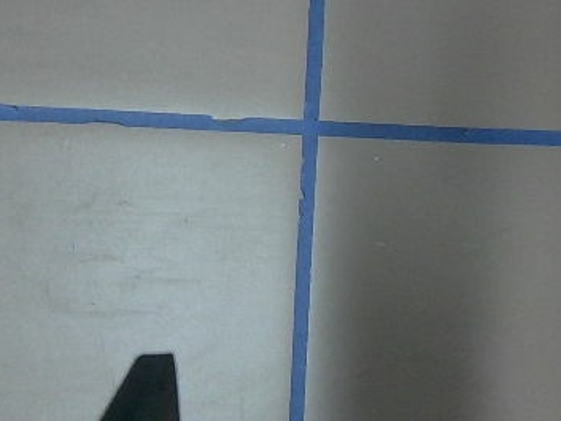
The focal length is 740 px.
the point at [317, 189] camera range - 48 cm
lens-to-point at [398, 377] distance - 50 cm
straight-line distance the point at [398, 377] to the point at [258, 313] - 10 cm
